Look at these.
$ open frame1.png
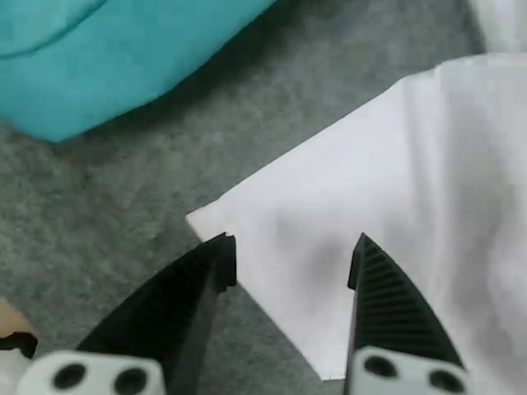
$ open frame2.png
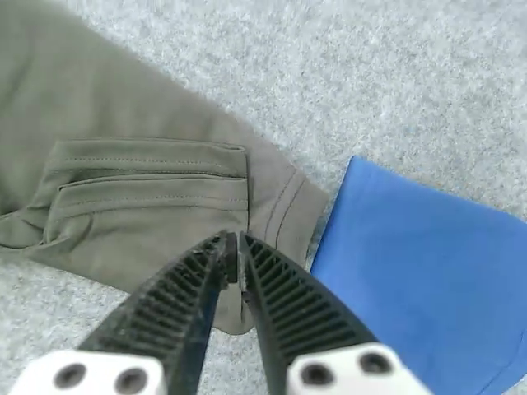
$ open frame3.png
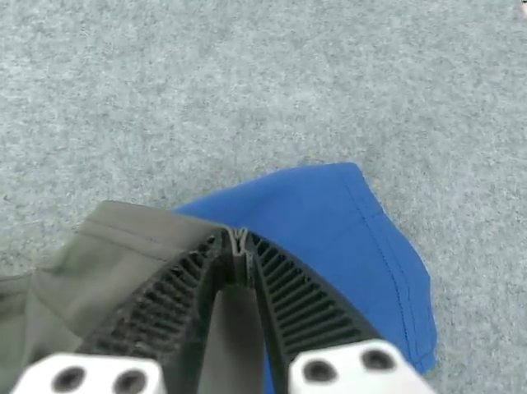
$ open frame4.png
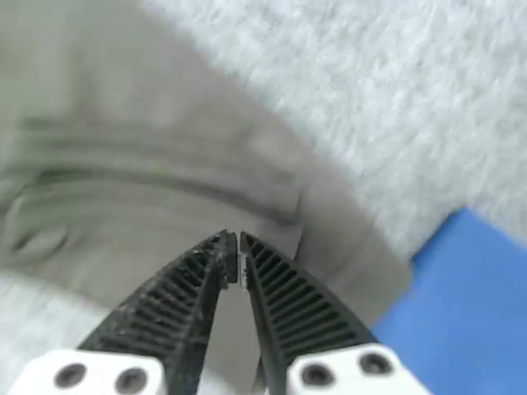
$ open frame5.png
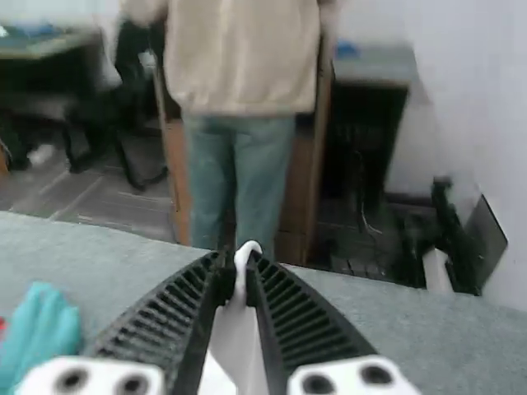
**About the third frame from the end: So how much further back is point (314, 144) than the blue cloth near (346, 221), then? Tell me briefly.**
Compared with the blue cloth near (346, 221), point (314, 144) is farther from the lens by 4.6 cm.

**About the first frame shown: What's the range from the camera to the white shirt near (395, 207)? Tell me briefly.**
The camera sees the white shirt near (395, 207) at a depth of 15.1 cm.

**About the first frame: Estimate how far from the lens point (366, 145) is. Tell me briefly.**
From the lens, point (366, 145) is about 14.1 cm away.

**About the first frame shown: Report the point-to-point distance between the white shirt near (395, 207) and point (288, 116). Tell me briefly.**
The straight-line distance between the white shirt near (395, 207) and point (288, 116) is 5.7 cm.

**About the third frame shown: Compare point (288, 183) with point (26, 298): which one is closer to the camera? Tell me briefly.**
Weighing point (288, 183) against point (26, 298) for camera distance, the nearer is point (26, 298).

